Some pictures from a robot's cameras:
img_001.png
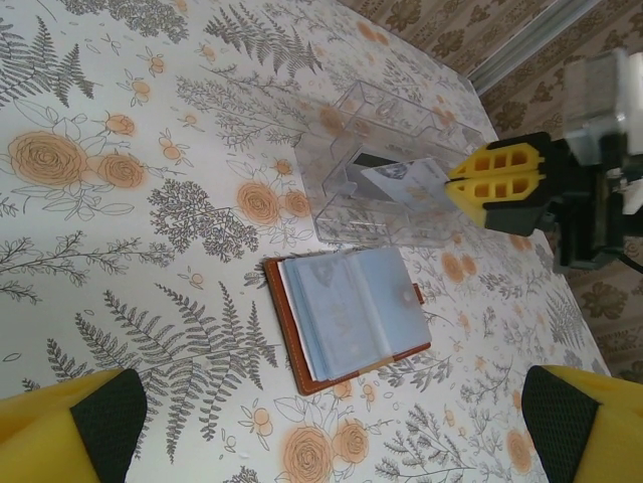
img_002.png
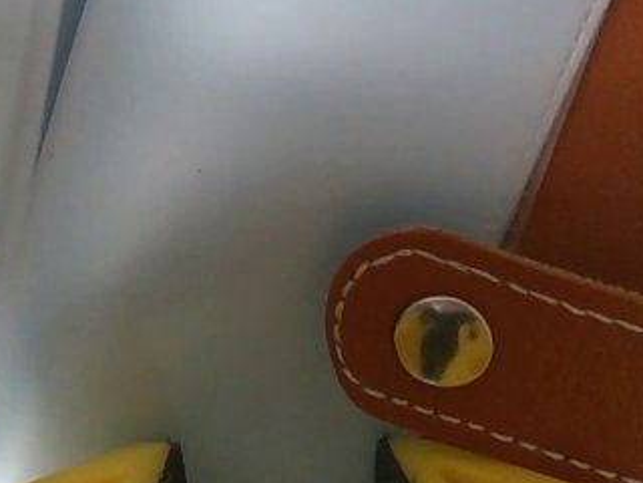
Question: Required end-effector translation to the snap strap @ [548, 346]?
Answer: 2.5 cm to the right / 2.5 cm up / 0.9 cm back.

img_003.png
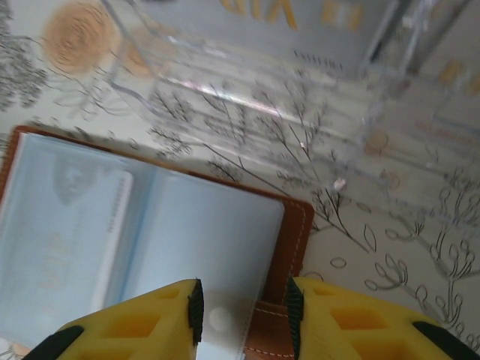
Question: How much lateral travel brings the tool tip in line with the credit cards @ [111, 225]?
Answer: 6.0 cm to the left.

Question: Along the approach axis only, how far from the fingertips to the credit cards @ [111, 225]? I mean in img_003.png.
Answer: Roughly 4.1 cm.

